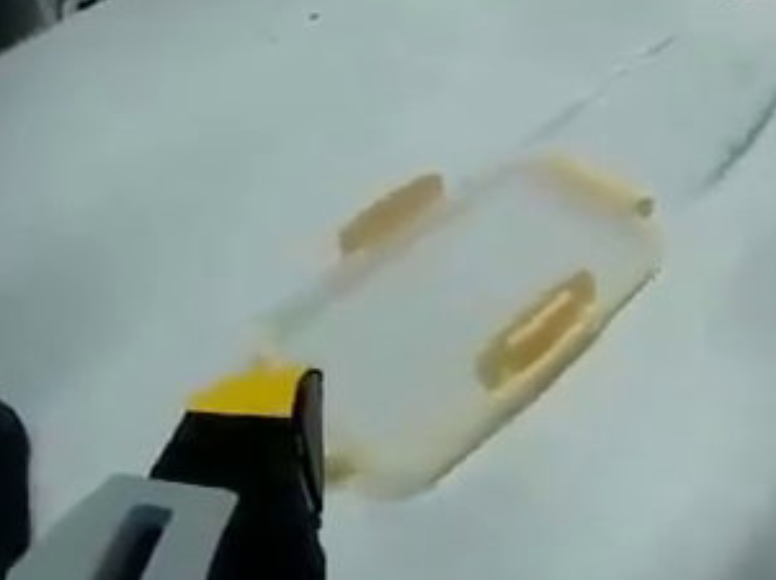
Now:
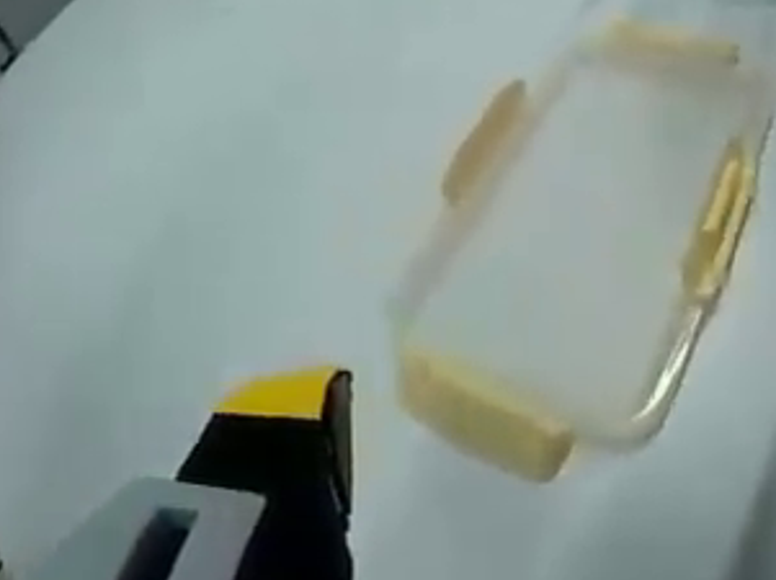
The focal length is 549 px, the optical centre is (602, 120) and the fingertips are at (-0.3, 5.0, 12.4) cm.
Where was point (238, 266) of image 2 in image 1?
[181, 251]
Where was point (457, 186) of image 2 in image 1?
[357, 241]
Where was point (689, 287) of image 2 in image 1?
[486, 385]
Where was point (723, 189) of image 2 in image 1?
[544, 315]
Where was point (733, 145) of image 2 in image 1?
[578, 280]
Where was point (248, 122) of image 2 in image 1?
[244, 139]
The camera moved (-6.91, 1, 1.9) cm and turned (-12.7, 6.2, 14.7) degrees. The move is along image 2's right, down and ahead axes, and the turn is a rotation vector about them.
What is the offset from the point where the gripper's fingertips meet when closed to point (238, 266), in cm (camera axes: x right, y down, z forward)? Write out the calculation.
Same point in image 1: (181, 251)
Lens distortion: too large to triangulate
Estimated depth ≈ 21.4 cm
Right of the camera ≈ -17.4 cm
Down from the camera ≈ 7.0 cm
Offset = (right, down, depth) - fingertips = (-17.4, 7.0, 21.4) - (-0.3, 5.0, 12.4) = (-17.1, 2.0, 9.0) cm
Would the fingertips close on that exact spot? no
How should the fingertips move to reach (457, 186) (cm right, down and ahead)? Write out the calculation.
Same point in image 1: (357, 241)
Lens distortion: too large to triangulate
Estimated depth ≈ 21.0 cm
Right of the camera ≈ -5.7 cm
Down from the camera ≈ 2.6 cm
Offset = (right, down, depth) - fingertips = (-5.7, 2.6, 21.0) - (-0.3, 5.0, 12.4) = (-5.4, -2.4, 8.6) cm
Would the fingertips close on that exact spot? no
